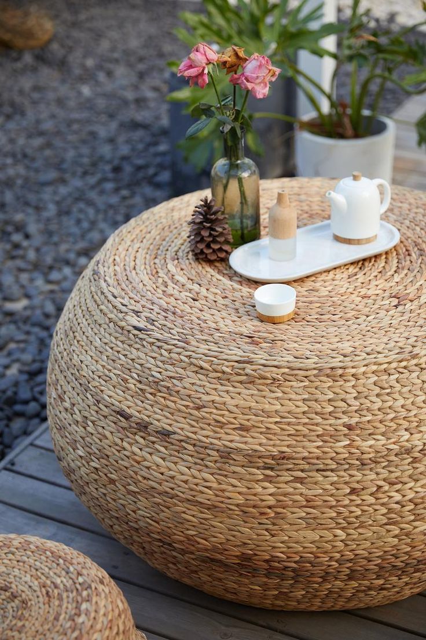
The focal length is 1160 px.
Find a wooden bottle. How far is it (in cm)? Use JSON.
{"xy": [282, 228], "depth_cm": 193.8}
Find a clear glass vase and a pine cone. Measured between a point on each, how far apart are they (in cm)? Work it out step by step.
Clear glass vase: at (238, 190), depth ≈ 199.5 cm
Pine cone: at (209, 232), depth ≈ 197.0 cm
Gap in the image plane ≈ 8.7 cm
Depth gap = 199.5 - 197.0 = 2.5 cm
Total distance = sqrt(gap in the image plane^2 + depth gap^2) = sqrt(8.7^2 + 2.5^2) = 9.1 cm
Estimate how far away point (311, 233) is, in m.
2.058
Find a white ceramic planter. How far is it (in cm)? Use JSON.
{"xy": [346, 153], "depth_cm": 303.4}
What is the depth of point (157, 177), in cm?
347.7
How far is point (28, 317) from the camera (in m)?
2.777
